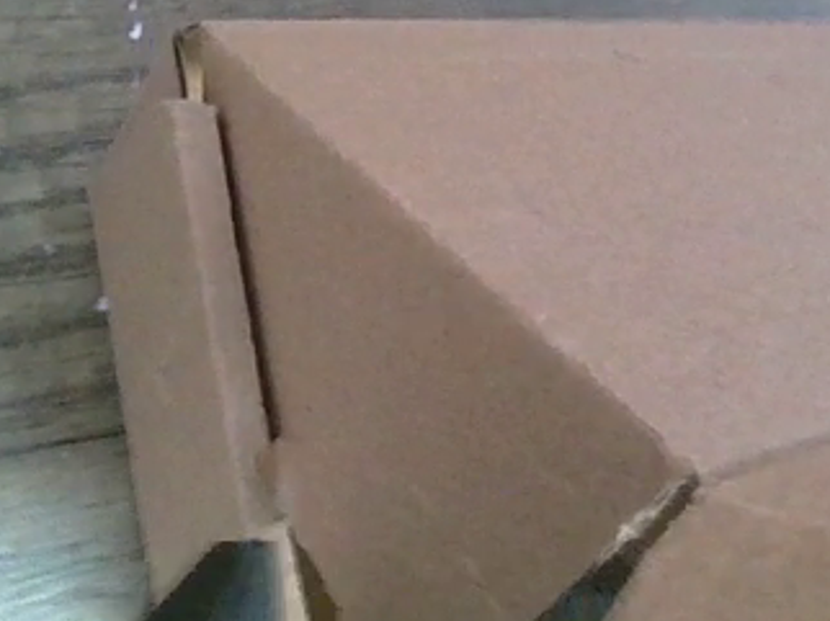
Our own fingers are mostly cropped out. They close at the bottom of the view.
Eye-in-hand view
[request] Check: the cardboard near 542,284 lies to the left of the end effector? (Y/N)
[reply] N
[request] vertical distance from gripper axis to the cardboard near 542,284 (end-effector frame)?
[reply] 30 millimetres up
